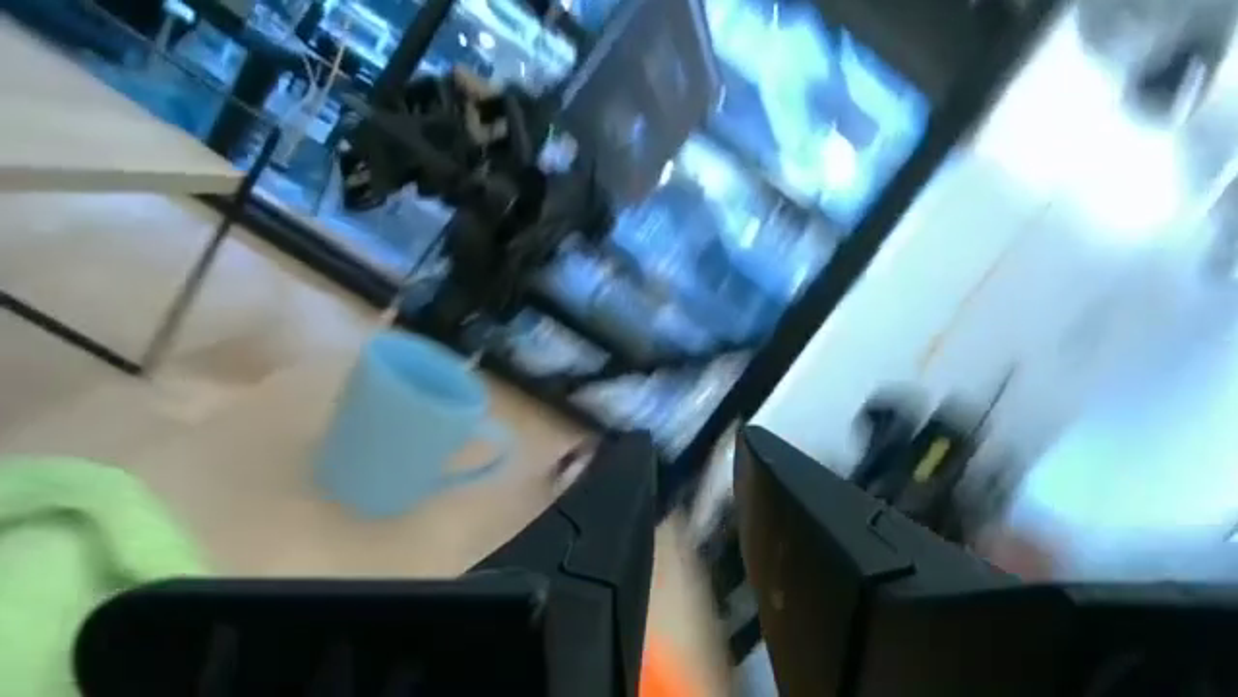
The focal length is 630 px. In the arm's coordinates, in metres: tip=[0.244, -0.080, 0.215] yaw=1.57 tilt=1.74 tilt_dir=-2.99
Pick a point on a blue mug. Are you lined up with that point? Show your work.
Blue mug: at (411, 403)
Going straight down, the gripper lands: below the picture
Gap right in the picture ≈ -0.082 m
Gap up in the picture ≈ 0.262 m
Picture right, in the arm's axes = (cos(yaw), sin(yaw)) = (cos(1.57), sin(1.57)) = (0.001, 1.000)
Picture up, in the arm's axes = (-sin(yaw), cos(yaw)) = (-1.000, 0.001)
Move = gap right · picture right + gap up · picture up = -0.082 · (0.001, 1.000) + 0.262 · (-1.000, 0.001) = (-0.262, -0.082) m
New position = tip + move = (0.244, -0.080) + (-0.262, -0.082) = (-0.018, -0.162) m
Length of the move = √((-0.262)² + (-0.082)²) = 0.275 m
Lined up (within 0.02 m)? 0.275 ≥ 0.02, so no
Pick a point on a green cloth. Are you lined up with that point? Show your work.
Green cloth: at (91, 539)
Going straight down, the gripper lands: below the picture
Gap right in the picture ≈ -0.127 m
Gap up in the picture ≈ 0.127 m
Picture right, in the arm's axes = (cos(yaw), sin(yaw)) = (cos(1.57), sin(1.57)) = (0.001, 1.000)
Picture up, in the arm's axes = (-sin(yaw), cos(yaw)) = (-1.000, 0.001)
Move = gap right · picture right + gap up · picture up = -0.127 · (0.001, 1.000) + 0.127 · (-1.000, 0.001) = (-0.127, -0.127) m
New position = tip + move = (0.244, -0.080) + (-0.127, -0.127) = (0.117, -0.207) m
Length of the move = √((-0.127)² + (-0.127)²) = 0.180 m
Lined up (within 0.02 m)? 0.180 ≥ 0.02, so no
